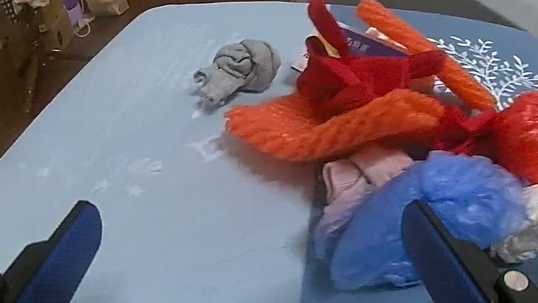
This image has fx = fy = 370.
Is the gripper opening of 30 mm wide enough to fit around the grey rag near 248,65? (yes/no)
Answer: no
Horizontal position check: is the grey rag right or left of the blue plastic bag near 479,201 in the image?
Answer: left
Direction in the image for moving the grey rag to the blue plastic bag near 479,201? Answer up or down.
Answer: down
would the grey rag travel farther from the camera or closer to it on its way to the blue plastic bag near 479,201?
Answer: closer
